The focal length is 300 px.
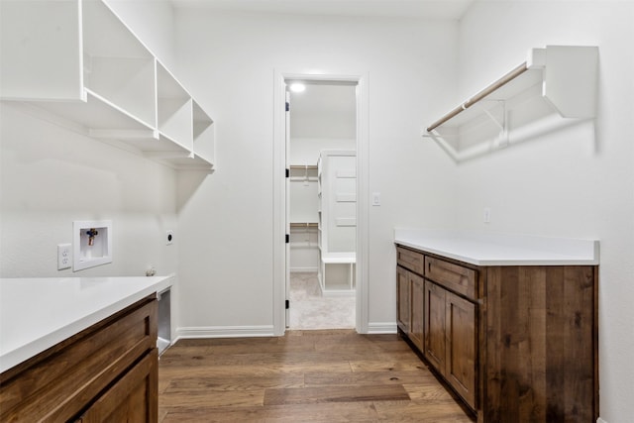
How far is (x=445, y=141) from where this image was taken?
2578mm

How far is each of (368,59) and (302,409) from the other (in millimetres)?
2572

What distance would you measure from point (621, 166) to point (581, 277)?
509mm

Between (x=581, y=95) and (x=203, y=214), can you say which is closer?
(x=581, y=95)

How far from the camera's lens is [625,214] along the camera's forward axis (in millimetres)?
1239

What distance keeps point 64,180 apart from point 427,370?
7.30 feet

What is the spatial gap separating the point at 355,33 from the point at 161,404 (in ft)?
9.65

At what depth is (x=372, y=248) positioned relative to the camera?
2521 mm

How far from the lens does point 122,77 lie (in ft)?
4.75

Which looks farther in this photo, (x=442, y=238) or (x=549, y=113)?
(x=442, y=238)

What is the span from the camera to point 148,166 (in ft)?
6.36

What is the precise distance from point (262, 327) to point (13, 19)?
2.25m

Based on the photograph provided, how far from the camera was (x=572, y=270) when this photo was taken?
136cm

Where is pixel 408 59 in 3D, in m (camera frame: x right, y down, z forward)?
(0.79, -1.30, 2.55)

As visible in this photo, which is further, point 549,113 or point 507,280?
point 549,113

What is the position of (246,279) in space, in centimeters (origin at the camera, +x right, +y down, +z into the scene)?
(-59, 57, 247)

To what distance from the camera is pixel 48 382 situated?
588 millimetres

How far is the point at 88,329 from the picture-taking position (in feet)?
2.26

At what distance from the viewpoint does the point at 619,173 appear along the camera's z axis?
1.26 meters

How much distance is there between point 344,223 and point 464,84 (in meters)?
2.21

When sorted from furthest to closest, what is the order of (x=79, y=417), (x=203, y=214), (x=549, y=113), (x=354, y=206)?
(x=354, y=206)
(x=203, y=214)
(x=549, y=113)
(x=79, y=417)

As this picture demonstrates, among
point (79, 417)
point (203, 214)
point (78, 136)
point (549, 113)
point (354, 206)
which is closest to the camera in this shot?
point (79, 417)

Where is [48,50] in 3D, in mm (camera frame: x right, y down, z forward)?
(-858, -515, 948)
